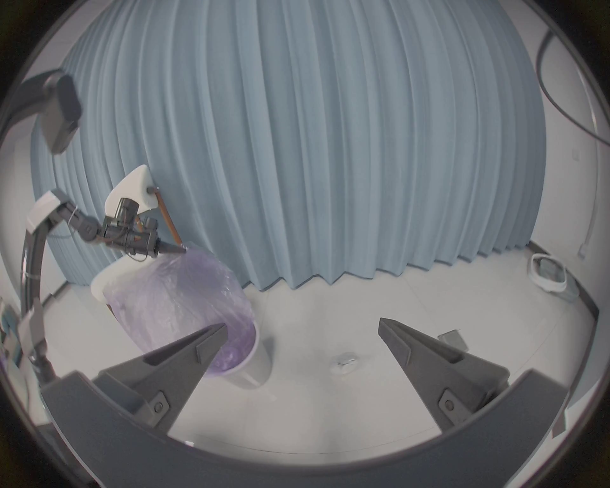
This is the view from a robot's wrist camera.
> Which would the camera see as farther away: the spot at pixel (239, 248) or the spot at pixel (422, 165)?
My answer is the spot at pixel (239, 248).
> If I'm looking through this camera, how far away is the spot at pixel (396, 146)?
About 547 millimetres.
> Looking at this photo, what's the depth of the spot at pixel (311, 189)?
Roughly 704 millimetres.
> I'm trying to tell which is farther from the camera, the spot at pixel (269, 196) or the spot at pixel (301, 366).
The spot at pixel (269, 196) is farther.
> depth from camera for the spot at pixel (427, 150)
Somewhere near 532 millimetres.
